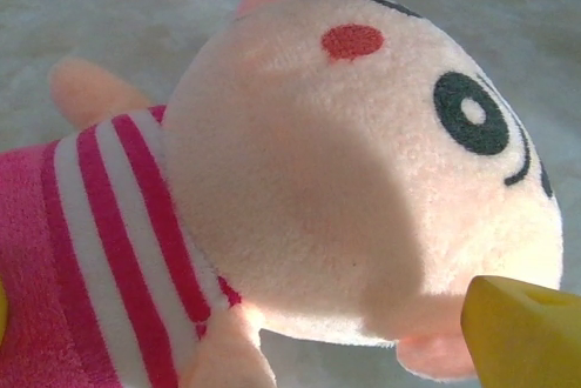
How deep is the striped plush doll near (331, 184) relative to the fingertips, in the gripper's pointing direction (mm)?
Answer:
Estimated 16 mm.
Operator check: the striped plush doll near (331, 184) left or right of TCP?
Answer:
The answer is right.
